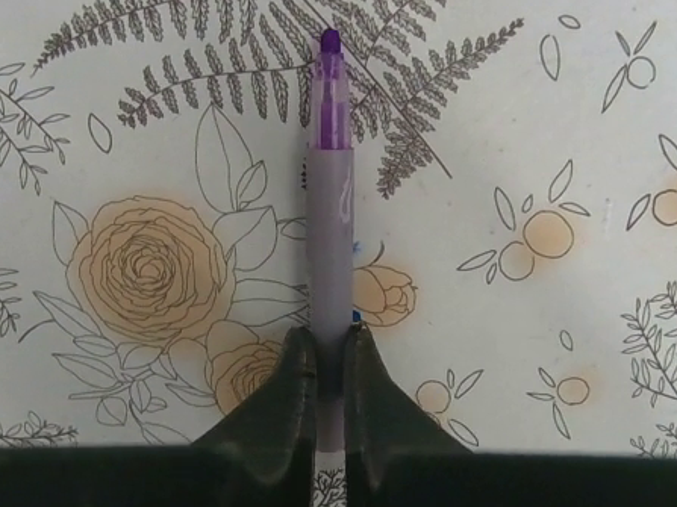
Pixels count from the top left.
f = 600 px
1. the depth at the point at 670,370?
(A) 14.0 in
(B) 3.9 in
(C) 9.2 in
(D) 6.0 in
(D)
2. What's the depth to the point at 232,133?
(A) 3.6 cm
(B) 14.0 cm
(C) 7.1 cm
(B)
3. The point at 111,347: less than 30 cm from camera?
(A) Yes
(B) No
(A)
